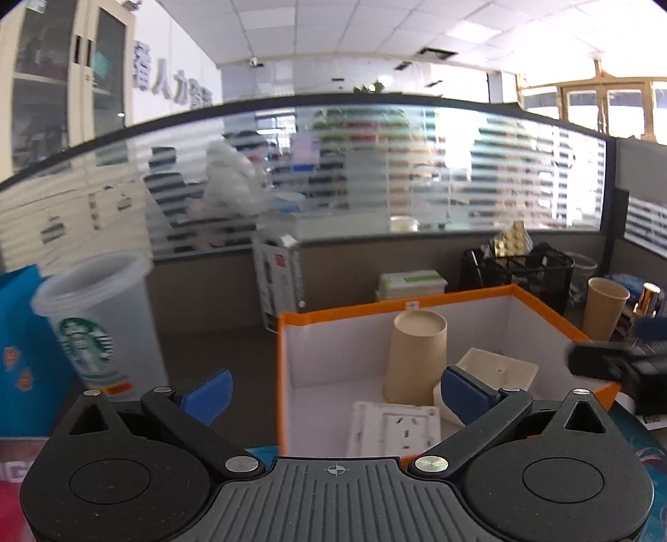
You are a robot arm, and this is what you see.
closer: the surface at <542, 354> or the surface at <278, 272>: the surface at <542, 354>
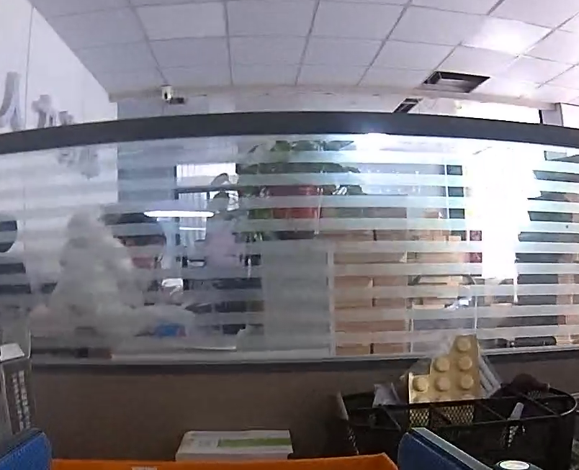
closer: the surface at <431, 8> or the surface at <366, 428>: the surface at <366, 428>
